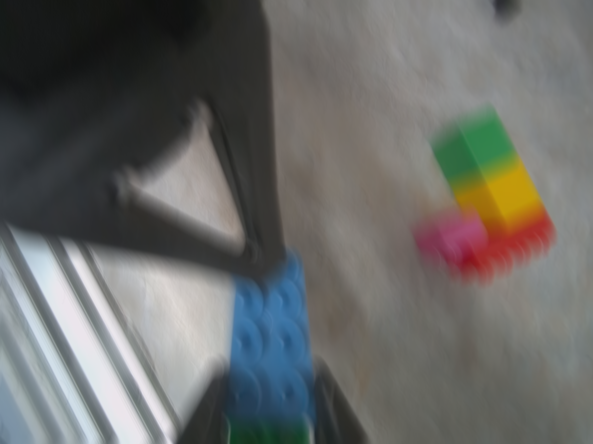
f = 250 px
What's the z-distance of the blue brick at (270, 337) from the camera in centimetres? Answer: 9.6 cm
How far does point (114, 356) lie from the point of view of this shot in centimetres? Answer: 17.5 cm
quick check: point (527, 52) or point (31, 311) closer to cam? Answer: Point (31, 311)
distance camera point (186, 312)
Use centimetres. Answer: 18.8 cm
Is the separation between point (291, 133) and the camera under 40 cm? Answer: Yes
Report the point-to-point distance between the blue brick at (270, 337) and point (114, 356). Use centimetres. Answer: 16.3 cm
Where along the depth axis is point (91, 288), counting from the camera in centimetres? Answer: 17.9 cm
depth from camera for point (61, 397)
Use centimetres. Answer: 16.2 cm
